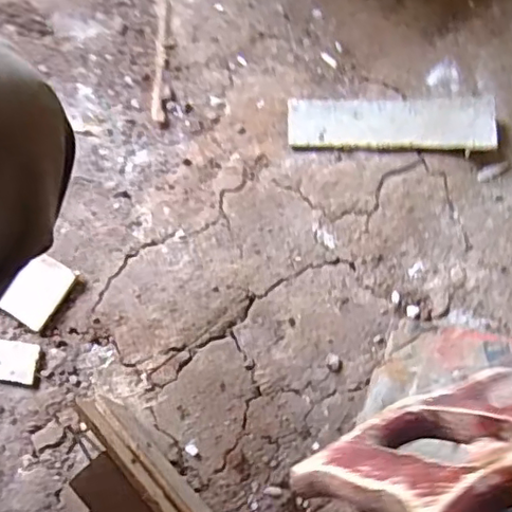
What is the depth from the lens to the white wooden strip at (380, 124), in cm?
75.1
